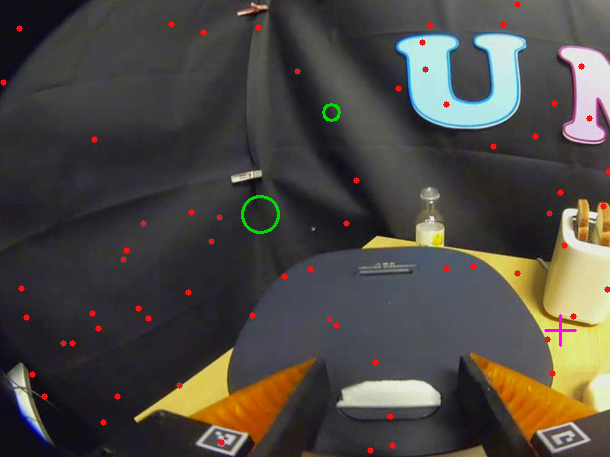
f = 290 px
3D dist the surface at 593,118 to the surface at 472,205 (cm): 41
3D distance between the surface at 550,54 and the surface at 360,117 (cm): 54
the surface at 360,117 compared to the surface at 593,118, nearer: surface at 593,118
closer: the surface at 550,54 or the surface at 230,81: surface at 550,54
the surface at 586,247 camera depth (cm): 26
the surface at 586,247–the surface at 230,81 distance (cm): 102
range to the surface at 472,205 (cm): 61
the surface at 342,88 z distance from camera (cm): 73
